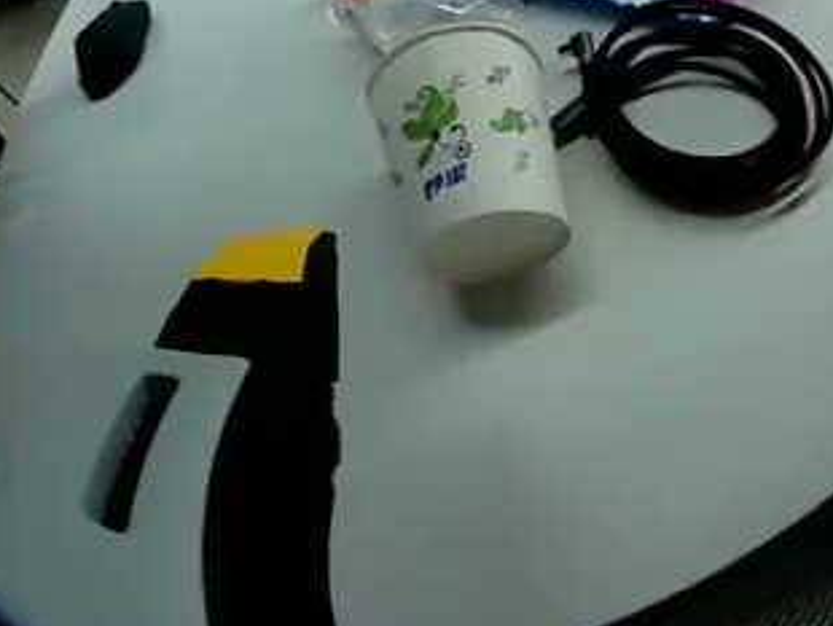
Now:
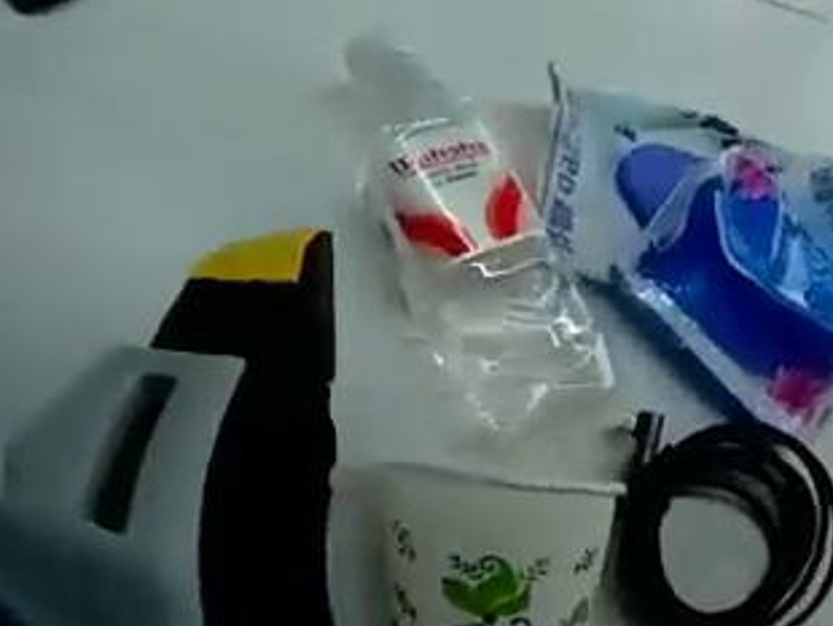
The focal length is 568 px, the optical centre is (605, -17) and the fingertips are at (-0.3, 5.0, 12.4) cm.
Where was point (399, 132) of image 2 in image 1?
out of view
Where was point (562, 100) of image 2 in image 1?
out of view
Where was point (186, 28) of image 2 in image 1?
[212, 37]
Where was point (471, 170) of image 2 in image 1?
out of view
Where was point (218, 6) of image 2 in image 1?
[227, 17]
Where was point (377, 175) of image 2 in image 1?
out of view
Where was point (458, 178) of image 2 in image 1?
out of view
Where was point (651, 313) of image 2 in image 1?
out of view
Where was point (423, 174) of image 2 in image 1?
out of view
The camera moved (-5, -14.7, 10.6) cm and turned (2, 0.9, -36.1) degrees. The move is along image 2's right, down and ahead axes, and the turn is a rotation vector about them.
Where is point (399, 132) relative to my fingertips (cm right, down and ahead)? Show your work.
Same point in image 1: out of view, so can't triangulate
Depth ≈ 18.7 cm
Right of the camera ≈ -7.3 cm
Down from the camera ≈ 5.3 cm
Offset = (right, down, depth) - fingertips = (-7.3, 5.3, 18.7) - (-0.3, 5.0, 12.4) = (-7.0, 0.3, 6.3) cm
Would closing now pinch that exact spot? no
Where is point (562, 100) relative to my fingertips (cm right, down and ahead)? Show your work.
Same point in image 1: out of view, so can't triangulate
Depth ≈ 27.2 cm
Right of the camera = (x - centre x) · depth / focal length = (562 - 605) · 27.2 / 568 = -2.1 cm
Down from the camera = (y - centre y) · depth / focal length = (100 - (-17)) · 27.2 / 568 = 5.6 cm
Offset = (right, down, depth) - fingertips = (-2.1, 5.6, 27.2) - (-0.3, 5.0, 12.4) = (-1.8, 0.6, 14.8) cm
Would closing now pinch that exact spot? no
